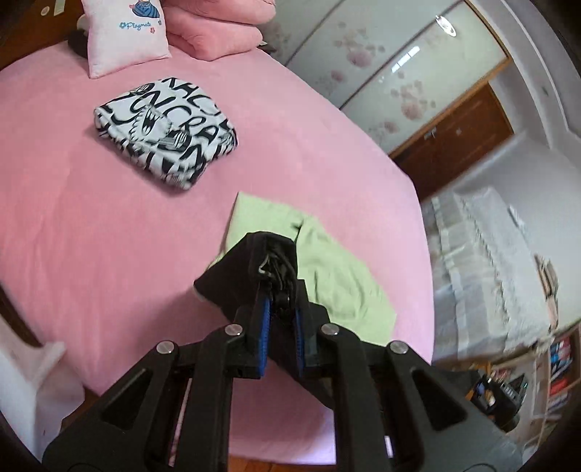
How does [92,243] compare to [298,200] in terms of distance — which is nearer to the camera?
[92,243]

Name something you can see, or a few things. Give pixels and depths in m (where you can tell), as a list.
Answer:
- folded black-and-white printed garment (167, 134): 0.500 m
- white chair (21, 378)
- white pillow (123, 32)
- pink bed (90, 225)

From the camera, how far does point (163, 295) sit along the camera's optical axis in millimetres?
375

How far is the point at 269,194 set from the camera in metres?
0.681

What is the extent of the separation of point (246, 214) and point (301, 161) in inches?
16.81

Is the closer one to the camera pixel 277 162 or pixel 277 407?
pixel 277 407

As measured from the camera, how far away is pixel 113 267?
0.331 meters

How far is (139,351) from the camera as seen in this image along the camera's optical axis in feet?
0.976

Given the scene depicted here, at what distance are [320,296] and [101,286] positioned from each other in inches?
19.91

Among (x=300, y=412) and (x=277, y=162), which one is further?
(x=277, y=162)

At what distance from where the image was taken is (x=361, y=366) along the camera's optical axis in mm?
64

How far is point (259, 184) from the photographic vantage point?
0.679m

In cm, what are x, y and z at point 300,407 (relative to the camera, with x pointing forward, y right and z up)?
(40.1, 3.5, -39.0)

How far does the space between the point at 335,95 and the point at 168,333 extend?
2765 mm

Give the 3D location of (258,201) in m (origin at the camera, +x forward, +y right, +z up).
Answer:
(0.628, -0.077, 0.101)

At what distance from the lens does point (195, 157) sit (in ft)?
1.704

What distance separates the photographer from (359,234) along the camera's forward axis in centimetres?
84.8

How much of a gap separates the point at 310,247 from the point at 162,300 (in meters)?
0.415
